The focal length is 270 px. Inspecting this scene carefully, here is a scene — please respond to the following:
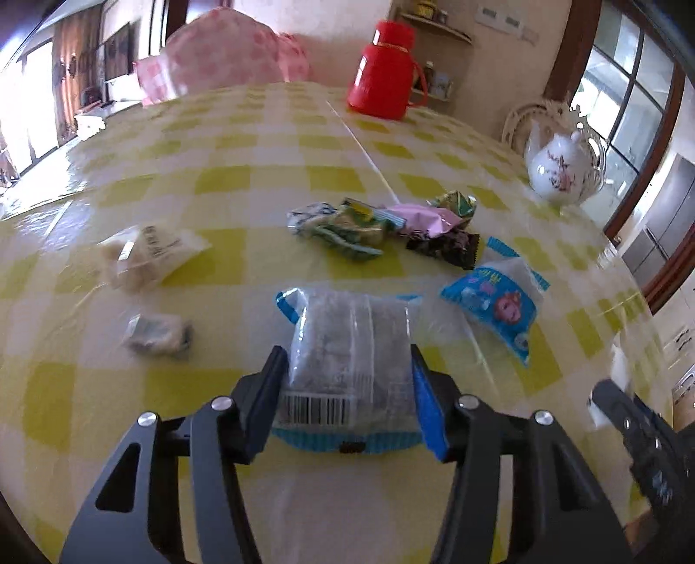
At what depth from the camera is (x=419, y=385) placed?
0.094 m

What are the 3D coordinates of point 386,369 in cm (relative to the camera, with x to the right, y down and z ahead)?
(1.6, 3.4, 10.3)

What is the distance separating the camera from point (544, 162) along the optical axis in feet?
1.260

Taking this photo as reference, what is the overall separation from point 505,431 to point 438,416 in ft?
0.077

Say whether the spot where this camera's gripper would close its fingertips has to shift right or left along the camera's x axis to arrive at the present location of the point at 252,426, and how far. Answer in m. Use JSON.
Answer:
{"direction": "left", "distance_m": 0.027}

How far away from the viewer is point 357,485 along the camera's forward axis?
9.7cm

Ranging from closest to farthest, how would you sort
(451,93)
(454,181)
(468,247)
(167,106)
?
(468,247) < (454,181) < (167,106) < (451,93)

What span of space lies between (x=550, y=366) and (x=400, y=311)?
0.151 metres

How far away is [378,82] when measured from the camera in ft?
1.433

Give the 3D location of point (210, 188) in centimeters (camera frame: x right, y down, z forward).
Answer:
(-12.7, -9.1, 21.7)

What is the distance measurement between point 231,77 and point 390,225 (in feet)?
3.537

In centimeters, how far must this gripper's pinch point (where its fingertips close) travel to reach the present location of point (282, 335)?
3.7

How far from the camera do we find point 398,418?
3.59 inches

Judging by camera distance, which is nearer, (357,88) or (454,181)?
(454,181)

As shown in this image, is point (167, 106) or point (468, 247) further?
point (167, 106)

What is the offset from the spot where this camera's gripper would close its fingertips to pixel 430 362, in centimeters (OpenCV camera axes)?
(4.9, 1.1, 1.6)

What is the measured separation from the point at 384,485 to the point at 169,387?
0.115 metres

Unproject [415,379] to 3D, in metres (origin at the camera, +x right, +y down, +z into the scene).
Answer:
(0.027, 0.037, 0.099)

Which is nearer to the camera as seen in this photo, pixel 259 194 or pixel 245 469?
pixel 245 469

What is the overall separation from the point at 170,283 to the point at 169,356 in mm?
52

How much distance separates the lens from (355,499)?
0.092 meters

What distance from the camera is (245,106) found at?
1.377 feet

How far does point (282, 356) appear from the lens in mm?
100

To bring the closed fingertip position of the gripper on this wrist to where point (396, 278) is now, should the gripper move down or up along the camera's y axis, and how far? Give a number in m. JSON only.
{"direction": "up", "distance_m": 0.039}

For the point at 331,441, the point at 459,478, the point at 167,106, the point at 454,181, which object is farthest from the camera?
the point at 167,106

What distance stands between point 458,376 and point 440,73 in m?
1.337

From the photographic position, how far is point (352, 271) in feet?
0.594
